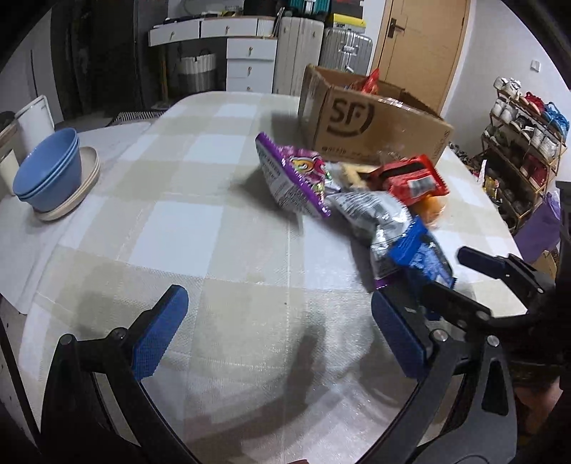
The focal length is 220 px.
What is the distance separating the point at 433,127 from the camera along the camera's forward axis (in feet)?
0.849

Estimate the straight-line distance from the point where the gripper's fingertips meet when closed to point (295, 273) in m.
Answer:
0.059

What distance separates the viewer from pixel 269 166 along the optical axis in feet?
0.719

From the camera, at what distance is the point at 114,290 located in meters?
0.152

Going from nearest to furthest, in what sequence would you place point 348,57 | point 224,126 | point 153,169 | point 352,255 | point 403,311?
1. point 403,311
2. point 352,255
3. point 153,169
4. point 224,126
5. point 348,57

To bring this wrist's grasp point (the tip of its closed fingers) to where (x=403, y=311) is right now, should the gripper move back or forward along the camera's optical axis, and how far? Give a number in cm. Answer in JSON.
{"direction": "back", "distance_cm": 5.3}

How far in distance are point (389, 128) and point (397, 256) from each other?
0.208 metres

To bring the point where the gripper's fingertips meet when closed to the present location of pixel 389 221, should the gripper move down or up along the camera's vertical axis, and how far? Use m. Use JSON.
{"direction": "up", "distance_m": 0.038}

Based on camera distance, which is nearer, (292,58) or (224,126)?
(224,126)

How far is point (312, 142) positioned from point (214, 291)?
24.7 centimetres

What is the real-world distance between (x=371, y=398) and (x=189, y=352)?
144 mm

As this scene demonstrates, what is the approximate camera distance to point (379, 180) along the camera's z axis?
258mm

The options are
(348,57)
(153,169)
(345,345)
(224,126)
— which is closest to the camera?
(345,345)

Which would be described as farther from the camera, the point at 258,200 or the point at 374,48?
the point at 374,48

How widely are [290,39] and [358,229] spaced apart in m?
1.830

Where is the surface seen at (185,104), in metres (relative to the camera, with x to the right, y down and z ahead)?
(-0.243, -0.310, 0.460)

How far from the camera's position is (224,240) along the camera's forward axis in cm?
20.3

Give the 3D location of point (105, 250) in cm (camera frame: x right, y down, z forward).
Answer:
(-18.6, 2.7, 17.5)

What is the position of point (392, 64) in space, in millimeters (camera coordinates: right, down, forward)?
(1275, -1825, 1744)

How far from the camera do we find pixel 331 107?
0.260 meters

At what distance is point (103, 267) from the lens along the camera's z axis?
0.535ft

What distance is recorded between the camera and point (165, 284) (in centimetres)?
16.6

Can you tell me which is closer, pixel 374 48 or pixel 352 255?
pixel 352 255

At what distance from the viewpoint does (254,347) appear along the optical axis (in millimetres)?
143

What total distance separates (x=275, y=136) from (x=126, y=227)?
271 millimetres

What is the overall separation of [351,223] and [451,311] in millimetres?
134

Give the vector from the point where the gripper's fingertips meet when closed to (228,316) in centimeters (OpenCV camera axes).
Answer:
(-4.0, 3.7, 2.6)
